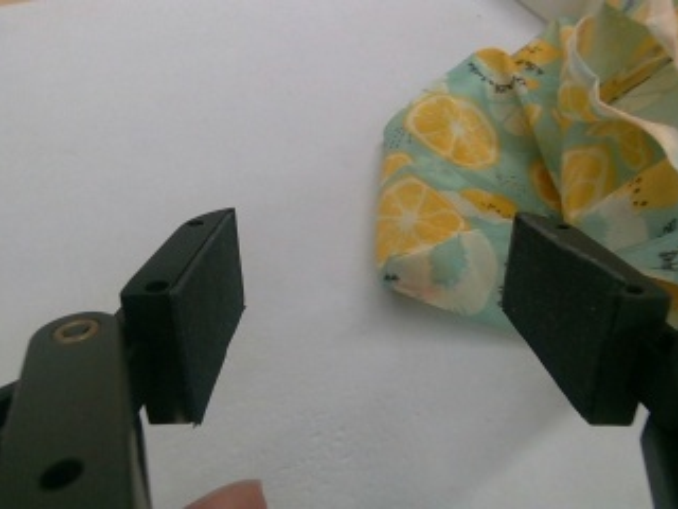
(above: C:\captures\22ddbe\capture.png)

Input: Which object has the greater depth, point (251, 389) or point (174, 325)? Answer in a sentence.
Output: My answer is point (251, 389).
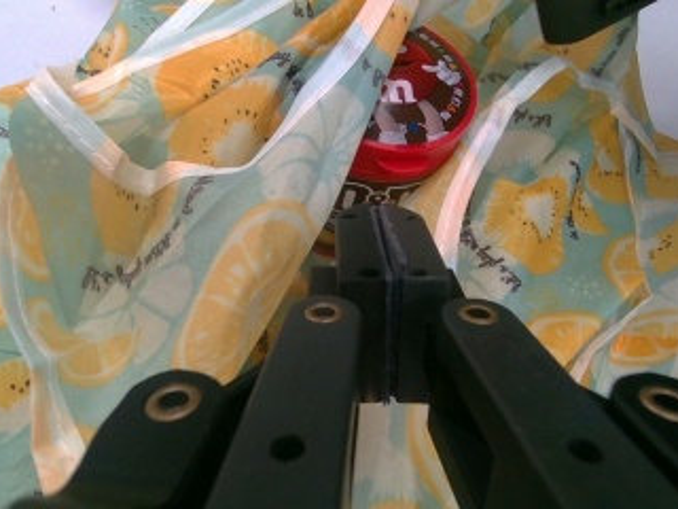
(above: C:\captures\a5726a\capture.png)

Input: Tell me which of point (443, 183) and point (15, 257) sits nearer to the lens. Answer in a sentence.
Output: It looks like point (15, 257) is nearer.
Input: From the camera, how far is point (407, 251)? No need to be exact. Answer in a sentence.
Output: The camera is 9 cm from point (407, 251).
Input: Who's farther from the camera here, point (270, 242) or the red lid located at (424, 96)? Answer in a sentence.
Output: The red lid located at (424, 96) is the more distant one.
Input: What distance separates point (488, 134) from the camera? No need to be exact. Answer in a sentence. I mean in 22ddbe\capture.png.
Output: I'd say 24 cm.
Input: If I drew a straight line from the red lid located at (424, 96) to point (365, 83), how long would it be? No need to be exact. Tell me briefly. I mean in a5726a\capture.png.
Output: Roughly 3 cm in a straight line.
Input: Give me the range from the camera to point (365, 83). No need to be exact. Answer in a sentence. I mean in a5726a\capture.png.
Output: The depth is 13 cm.
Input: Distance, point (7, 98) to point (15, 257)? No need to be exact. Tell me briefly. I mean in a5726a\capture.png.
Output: Close to 8 cm.
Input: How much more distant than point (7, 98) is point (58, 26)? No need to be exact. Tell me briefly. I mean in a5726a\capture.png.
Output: Roughly 7 cm farther from the camera.
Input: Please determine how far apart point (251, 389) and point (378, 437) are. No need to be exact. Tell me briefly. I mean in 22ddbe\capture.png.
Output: Looks like 5 cm.
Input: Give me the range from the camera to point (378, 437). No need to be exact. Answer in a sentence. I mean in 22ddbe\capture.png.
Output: It's 17 cm away.
